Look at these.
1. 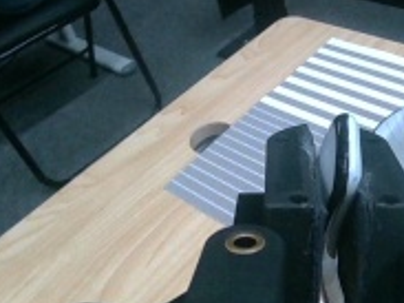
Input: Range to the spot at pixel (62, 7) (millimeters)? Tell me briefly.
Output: Around 1268 mm.
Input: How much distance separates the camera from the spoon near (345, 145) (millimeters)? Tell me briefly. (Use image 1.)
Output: The spoon near (345, 145) sits about 90 mm away.
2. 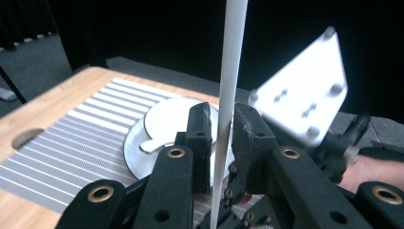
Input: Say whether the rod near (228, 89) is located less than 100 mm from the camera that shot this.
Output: Yes.
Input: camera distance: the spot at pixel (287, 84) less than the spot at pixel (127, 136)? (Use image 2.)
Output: Yes.
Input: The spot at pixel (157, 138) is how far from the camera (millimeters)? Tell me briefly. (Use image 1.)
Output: The spot at pixel (157, 138) sits about 532 mm away.
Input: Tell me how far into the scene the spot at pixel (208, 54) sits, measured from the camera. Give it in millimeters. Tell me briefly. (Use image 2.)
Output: I'd say 1410 mm.
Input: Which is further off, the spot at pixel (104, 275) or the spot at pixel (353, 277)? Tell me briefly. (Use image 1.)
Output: The spot at pixel (104, 275) is the more distant one.
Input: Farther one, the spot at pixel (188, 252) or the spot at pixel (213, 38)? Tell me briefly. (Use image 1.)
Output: The spot at pixel (213, 38) is deeper.
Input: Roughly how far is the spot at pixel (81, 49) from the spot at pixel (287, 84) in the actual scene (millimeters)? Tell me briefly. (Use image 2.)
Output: My estimate is 1468 mm.
